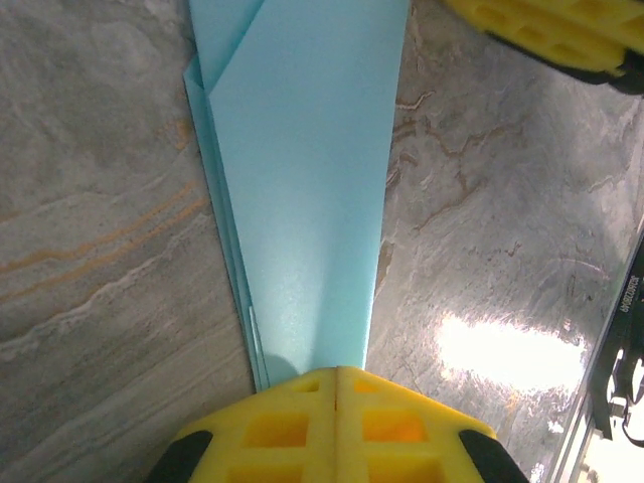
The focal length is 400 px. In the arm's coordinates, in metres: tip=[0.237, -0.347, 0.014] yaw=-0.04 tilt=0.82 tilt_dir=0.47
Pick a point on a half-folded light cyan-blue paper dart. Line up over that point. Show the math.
Half-folded light cyan-blue paper dart: at (302, 181)
Where the gripper would land: (321, 385)
Offset right in the image ≈ -0.008 m
Offset up in the image ≈ 0.048 m
Image right, in the arm's axes = (cos(yaw), sin(yaw)) = (cos(-0.04), sin(-0.04)) = (0.999, -0.040)
Image up, in the arm's axes = (-sin(yaw), cos(yaw)) = (0.040, 0.999)
Move = offset right · image right + offset up · image up = -0.008 · (0.999, -0.040) + 0.048 · (0.040, 0.999) = (-0.006, 0.048) m
Target = tip + move = (0.237, -0.347) + (-0.006, 0.048) = (0.231, -0.299) m
Length of the move = √((-0.006)² + 0.048²) = 0.048 m
Already lined up (within 0.02 m)? 0.048 ≥ 0.02, so no
